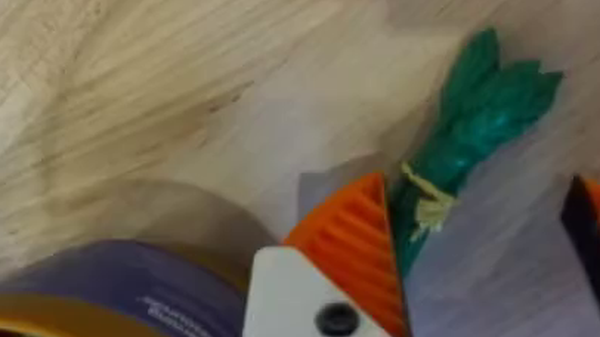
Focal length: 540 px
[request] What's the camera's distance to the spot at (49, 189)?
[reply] It's 236 millimetres away.
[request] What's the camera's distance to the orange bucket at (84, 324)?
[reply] It's 129 millimetres away.
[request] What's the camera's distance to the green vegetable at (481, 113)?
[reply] It's 174 millimetres away.
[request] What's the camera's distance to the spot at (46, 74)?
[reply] It's 229 millimetres away.
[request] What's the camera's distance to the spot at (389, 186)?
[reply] It's 202 millimetres away.
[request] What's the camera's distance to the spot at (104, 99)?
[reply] It's 225 millimetres away.
